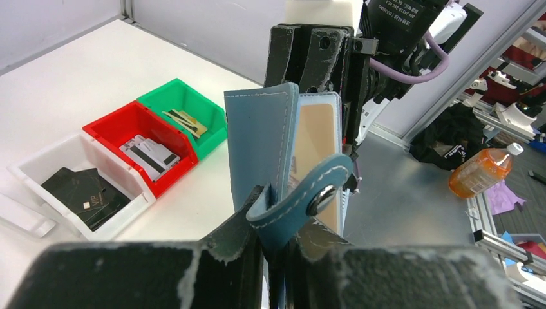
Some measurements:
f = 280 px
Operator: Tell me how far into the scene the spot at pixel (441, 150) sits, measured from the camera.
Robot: 865 millimetres
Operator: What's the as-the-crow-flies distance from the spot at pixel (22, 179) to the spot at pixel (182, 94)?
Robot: 350 millimetres
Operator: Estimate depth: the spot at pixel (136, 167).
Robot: 485 millimetres
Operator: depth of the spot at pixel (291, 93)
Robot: 116 millimetres
